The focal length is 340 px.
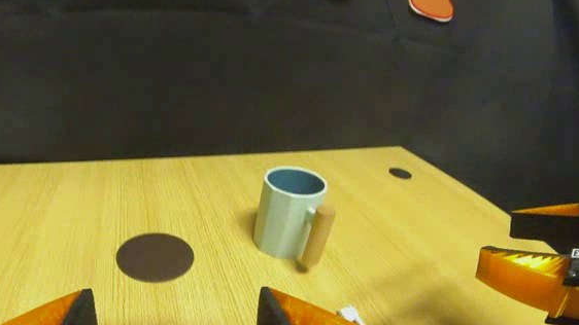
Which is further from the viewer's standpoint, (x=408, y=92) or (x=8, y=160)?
(x=408, y=92)

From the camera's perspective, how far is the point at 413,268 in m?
0.40

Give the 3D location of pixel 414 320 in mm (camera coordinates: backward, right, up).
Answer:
(-311, 155, -190)

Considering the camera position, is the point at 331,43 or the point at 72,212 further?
the point at 331,43

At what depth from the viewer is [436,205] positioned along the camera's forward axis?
580mm

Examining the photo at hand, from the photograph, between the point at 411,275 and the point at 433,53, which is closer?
the point at 411,275

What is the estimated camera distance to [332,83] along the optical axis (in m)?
0.65

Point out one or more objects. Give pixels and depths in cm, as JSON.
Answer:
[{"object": "dark round coaster", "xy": [154, 256], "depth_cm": 33.5}, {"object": "desktop", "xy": [12, 244], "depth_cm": 27.8}, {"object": "cup", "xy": [287, 213], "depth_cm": 34.9}]

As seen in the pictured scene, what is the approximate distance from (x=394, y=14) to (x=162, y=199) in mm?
611

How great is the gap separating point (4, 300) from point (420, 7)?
91.8 cm

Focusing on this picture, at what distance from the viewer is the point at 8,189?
37.3cm

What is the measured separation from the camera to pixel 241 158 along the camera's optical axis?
62.9 centimetres

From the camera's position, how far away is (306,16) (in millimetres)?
551

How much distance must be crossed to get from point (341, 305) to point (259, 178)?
12.01 inches

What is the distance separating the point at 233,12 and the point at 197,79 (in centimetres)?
14.5

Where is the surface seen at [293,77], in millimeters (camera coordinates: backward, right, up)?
(-601, 13, 178)

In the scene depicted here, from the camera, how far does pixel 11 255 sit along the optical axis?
26.2 cm

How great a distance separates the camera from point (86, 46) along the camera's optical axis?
0.41 m
